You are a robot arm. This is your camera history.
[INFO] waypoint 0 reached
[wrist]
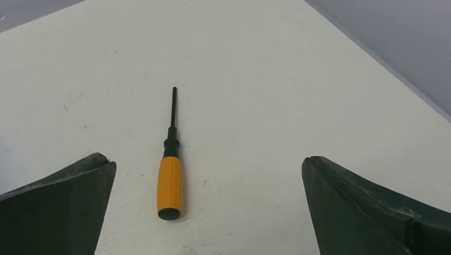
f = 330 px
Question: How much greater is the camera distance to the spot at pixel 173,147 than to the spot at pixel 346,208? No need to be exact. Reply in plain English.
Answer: Compared with the spot at pixel 346,208, the spot at pixel 173,147 is farther from the lens by 207 millimeters.

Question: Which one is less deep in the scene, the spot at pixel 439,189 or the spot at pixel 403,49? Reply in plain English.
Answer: Of the spot at pixel 439,189 and the spot at pixel 403,49, the camera is closer to the spot at pixel 439,189.

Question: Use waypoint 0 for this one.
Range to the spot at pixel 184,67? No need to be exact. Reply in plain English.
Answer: From where the picture was taken, the spot at pixel 184,67 is about 398 millimeters away.

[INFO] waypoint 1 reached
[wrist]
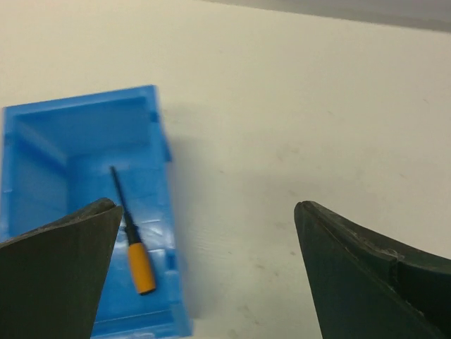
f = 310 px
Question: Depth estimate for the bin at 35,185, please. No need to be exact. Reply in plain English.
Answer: The depth of the bin at 35,185 is 306 millimeters.

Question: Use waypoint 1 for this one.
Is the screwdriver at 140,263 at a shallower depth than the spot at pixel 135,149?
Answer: yes

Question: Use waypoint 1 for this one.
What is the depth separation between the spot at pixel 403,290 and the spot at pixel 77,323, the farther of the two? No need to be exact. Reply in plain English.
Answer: The additional distance from the camera to the spot at pixel 77,323, beyond the spot at pixel 403,290, is 34 millimeters.

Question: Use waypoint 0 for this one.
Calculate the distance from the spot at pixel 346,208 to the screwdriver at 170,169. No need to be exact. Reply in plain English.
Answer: The distance from the spot at pixel 346,208 to the screwdriver at 170,169 is 203 millimeters.

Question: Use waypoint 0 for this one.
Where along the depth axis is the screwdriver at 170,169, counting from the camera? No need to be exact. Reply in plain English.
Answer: The estimated depth of the screwdriver at 170,169 from the camera is 289 millimeters.

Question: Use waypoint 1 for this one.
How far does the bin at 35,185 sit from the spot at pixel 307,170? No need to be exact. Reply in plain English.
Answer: The real-world distance between the spot at pixel 307,170 and the bin at 35,185 is approximately 316 millimeters.

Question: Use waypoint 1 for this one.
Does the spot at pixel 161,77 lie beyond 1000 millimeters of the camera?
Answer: no

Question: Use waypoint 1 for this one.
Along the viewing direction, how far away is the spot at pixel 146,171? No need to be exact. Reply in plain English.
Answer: Relative to the camera, the spot at pixel 146,171 sits at a depth of 388 millimeters.

